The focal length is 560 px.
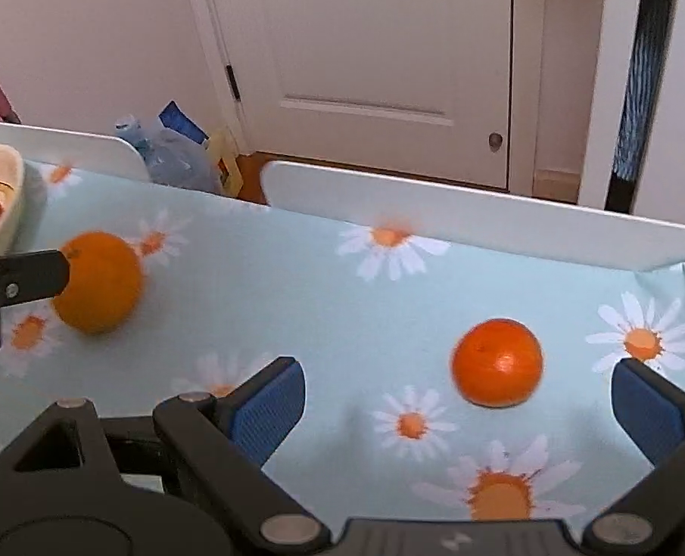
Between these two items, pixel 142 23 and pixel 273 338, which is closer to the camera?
pixel 273 338

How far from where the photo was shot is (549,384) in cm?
24.0

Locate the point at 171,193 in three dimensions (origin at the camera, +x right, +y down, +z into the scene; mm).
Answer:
(-120, -56, 376)

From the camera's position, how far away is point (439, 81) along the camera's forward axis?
4.046ft

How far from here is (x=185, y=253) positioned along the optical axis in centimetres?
33.8

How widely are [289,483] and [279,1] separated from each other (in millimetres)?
1255

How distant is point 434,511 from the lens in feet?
0.710

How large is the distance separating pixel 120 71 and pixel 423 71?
2.365 feet

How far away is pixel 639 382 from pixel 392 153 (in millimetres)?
1406

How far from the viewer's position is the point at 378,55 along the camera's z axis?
1247 mm

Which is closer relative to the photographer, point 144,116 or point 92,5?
point 92,5

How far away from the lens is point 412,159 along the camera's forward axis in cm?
146.0

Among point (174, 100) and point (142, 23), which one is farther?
point (174, 100)

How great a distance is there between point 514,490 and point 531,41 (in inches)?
42.02

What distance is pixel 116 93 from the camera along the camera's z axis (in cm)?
122.0

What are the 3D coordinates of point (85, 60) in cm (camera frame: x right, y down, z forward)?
(-59.3, -46.0, 110.5)

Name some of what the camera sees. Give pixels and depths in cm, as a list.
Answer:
- smaller mandarin (496, 363): 22.3 cm

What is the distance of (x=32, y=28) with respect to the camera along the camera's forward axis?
94.7 cm
